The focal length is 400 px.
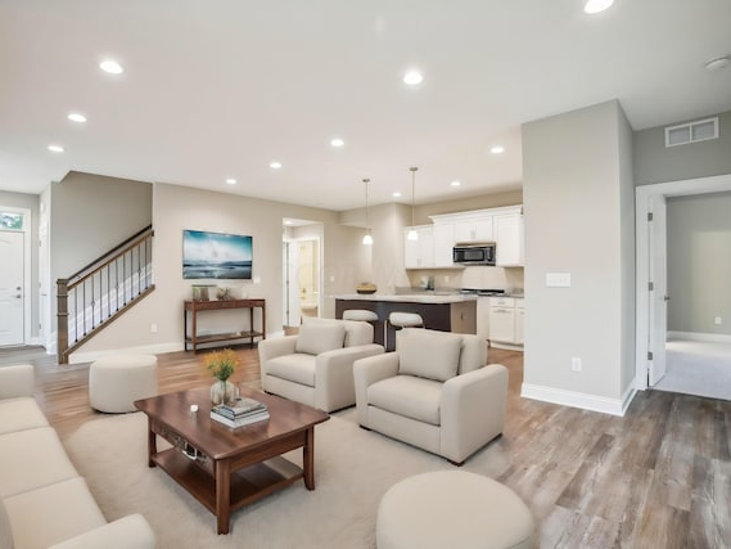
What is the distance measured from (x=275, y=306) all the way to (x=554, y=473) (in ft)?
19.7

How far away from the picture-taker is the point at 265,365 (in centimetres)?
403

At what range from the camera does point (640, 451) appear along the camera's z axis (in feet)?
9.44

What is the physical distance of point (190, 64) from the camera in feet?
9.30

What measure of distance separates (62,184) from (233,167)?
3.12 meters

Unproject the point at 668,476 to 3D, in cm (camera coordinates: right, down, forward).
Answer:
(187, 125, 254)

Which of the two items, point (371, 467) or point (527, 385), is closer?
point (371, 467)

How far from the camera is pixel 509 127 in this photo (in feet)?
13.6

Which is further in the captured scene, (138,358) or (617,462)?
(138,358)

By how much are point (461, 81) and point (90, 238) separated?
642 cm

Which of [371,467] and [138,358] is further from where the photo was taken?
[138,358]

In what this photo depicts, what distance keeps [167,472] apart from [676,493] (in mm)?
2933

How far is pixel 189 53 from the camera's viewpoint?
268 cm

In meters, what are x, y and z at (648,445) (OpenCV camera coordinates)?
(2.05, 1.24, 2.98)

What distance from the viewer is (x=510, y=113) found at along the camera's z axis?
3770 mm

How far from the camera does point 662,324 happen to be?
15.8 feet

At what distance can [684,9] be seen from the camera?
7.73 feet

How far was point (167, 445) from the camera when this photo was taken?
2865mm

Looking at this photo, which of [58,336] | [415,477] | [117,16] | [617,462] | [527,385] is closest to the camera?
[415,477]

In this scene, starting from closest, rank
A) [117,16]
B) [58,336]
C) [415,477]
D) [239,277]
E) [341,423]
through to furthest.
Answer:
1. [415,477]
2. [117,16]
3. [341,423]
4. [58,336]
5. [239,277]

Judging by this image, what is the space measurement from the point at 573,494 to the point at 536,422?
1.11 metres

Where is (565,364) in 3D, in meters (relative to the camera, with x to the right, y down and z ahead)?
(1.86, 0.84, 3.79)

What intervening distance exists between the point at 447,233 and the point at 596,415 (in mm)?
4734
